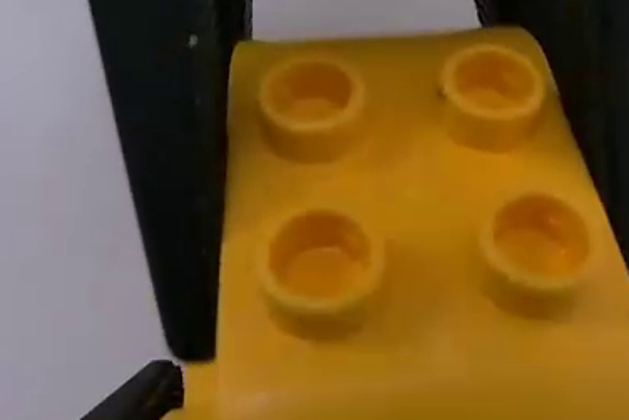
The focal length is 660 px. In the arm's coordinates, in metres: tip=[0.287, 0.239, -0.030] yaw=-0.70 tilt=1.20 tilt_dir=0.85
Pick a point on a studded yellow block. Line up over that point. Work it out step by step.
Studded yellow block: pixel (410, 174)
Spot straight below the gripper: (393, 397)
Offset right in the image ≈ -0.001 m
Offset up in the image ≈ 0.001 m
Image right, in the arm's axes = (cos(yaw), sin(yaw)) = (cos(-0.70), sin(-0.70)) = (0.765, -0.644)
Image up, in the arm's axes = (-sin(yaw), cos(yaw)) = (0.644, 0.765)
Move = offset right · image right + offset up · image up = -0.001 · (0.765, -0.644) + 0.001 · (0.644, 0.765) = (0.000, 0.001) m
Goal = tip + move = (0.287, 0.239) + (0.000, 0.001) = (0.287, 0.240) m
Distance to move = √(0.000² + 0.001²) = 0.001 m
Lined up before moving (within 0.02 m)? 0.001 < 0.02, so yes
